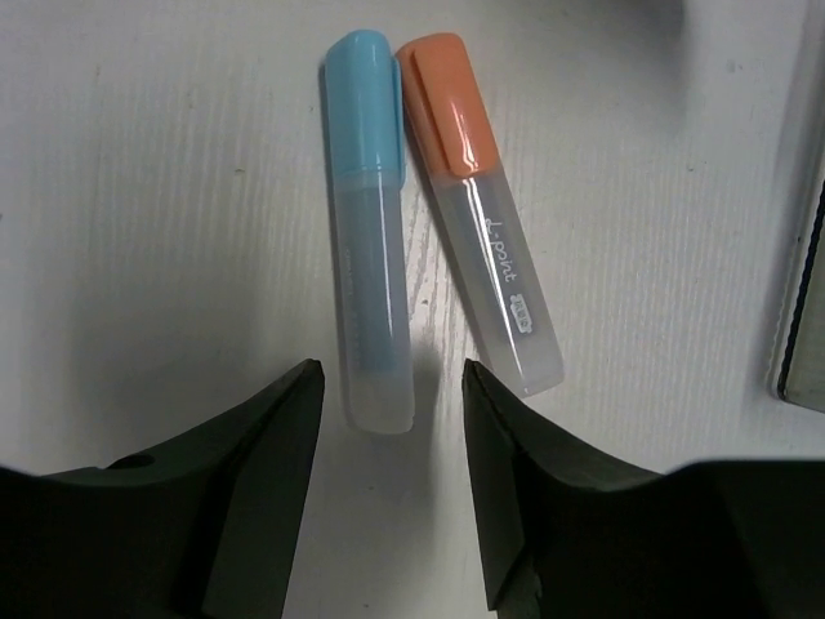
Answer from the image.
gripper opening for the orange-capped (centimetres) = 2.2
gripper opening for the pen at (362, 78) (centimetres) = 2.0
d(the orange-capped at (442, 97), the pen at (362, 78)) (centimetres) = 2.4
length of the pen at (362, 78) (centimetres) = 11.7
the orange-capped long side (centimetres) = 4.4
